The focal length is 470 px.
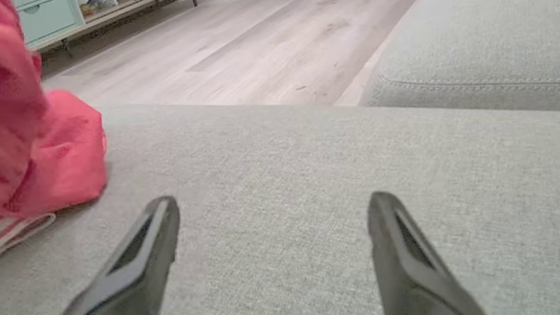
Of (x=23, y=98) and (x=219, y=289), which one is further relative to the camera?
(x=23, y=98)

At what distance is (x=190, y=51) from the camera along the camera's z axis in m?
2.13

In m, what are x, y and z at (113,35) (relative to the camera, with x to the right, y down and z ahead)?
(-0.995, -0.725, 2.775)

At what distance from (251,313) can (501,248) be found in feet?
0.36

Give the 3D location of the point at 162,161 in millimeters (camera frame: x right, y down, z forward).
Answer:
(-87, 3, 343)

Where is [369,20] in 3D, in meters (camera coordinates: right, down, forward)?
(0.376, -0.577, 2.003)

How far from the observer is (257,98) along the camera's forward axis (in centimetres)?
146.0

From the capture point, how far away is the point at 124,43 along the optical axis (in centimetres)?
253.1

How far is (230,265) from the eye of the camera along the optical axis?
224 mm

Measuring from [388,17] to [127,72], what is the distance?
1.14 metres

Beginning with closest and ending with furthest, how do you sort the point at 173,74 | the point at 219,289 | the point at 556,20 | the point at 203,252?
the point at 219,289 → the point at 203,252 → the point at 556,20 → the point at 173,74

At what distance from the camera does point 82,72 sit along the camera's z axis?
2186 mm

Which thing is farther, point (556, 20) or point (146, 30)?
point (146, 30)

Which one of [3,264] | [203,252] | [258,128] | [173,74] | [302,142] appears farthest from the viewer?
[173,74]

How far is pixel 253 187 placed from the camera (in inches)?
11.11

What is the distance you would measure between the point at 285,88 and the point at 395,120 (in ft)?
3.82

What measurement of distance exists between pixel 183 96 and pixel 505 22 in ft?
4.10

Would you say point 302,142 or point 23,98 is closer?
point 23,98

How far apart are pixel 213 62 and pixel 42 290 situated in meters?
1.72

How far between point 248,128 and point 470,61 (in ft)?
0.89

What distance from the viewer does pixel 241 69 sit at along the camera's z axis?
69.02 inches

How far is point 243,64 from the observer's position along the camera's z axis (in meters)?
1.79

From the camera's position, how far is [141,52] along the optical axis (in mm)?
2309
